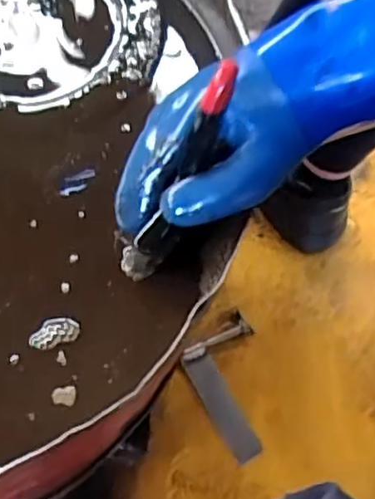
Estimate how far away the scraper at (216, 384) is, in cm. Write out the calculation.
Endpoints: (199, 340), (261, 452)
Physical size ≈ 15.1 cm
Size in the image = √((261 - 199)² + (452 - 340)²) = 128 px
Focal length ≈ 650 px
Depth = focal length × physical size / size in the image = 650 × 15.1 / 128 = 76.7 cm
